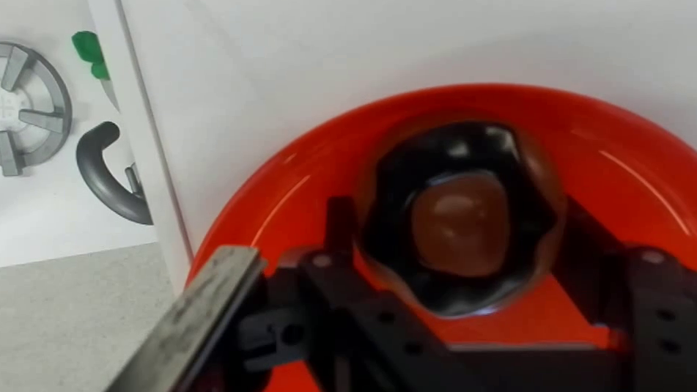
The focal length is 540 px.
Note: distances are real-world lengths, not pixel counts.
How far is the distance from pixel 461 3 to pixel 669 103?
0.231 feet

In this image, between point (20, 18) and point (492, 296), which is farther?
point (20, 18)

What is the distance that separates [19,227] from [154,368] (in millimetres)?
625

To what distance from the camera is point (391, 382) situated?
0.278 ft

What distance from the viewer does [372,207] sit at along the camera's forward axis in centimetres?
14.5

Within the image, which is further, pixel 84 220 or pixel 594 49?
pixel 84 220

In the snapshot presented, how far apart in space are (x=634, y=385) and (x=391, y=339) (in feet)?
0.120

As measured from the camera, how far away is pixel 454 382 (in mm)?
78

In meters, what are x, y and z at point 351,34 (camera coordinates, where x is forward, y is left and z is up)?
(0.165, -0.001, 0.050)

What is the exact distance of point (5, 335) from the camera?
121.3 cm

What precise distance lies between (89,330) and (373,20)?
1.227 meters

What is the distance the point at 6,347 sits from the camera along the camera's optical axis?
1.223 m

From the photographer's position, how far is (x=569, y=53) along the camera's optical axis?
16.0 cm

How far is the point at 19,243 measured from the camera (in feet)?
2.043

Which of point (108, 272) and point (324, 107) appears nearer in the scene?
point (324, 107)

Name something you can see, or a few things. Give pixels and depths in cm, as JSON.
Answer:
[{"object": "orange plate", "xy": [641, 173], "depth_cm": 15.7}, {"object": "donut", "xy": [462, 220], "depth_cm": 14.3}]

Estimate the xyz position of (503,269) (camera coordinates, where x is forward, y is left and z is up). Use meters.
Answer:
(0.144, -0.041, -0.019)

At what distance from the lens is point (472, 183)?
0.140 meters
